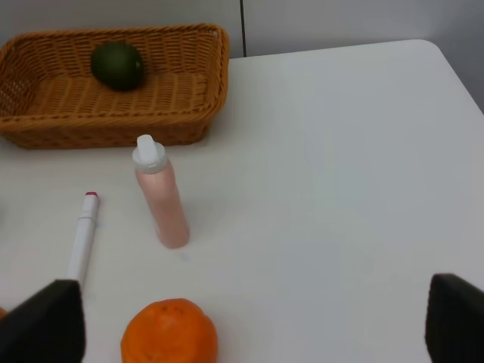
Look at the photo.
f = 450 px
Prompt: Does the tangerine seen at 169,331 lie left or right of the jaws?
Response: Left for the tangerine seen at 169,331.

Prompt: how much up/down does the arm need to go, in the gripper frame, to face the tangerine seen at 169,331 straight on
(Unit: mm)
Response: Shift 156 mm down to line up.

